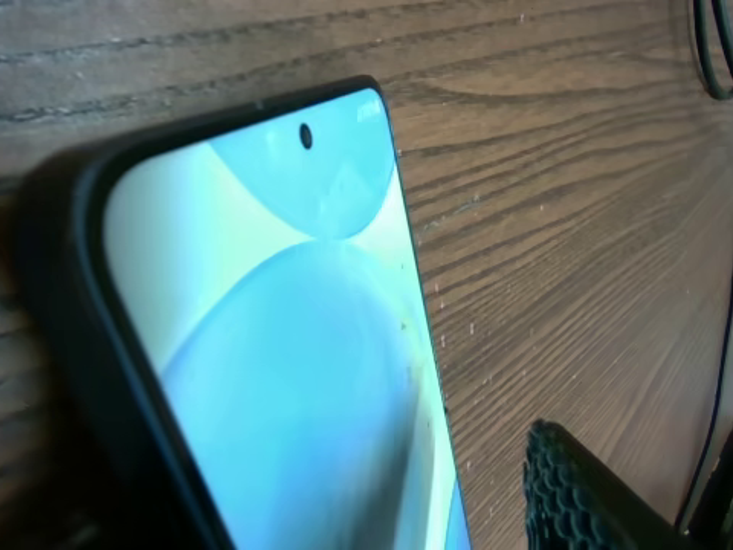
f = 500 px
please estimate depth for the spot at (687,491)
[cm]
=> 7.8 centimetres
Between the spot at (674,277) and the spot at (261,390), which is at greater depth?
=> The spot at (674,277)
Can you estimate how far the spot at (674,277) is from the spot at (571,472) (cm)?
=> 24.5 centimetres
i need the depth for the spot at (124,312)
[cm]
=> 6.3 centimetres
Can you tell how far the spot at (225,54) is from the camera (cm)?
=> 8.3 centimetres
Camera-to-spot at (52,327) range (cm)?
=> 6.8 centimetres
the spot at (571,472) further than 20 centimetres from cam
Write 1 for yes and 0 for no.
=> 0
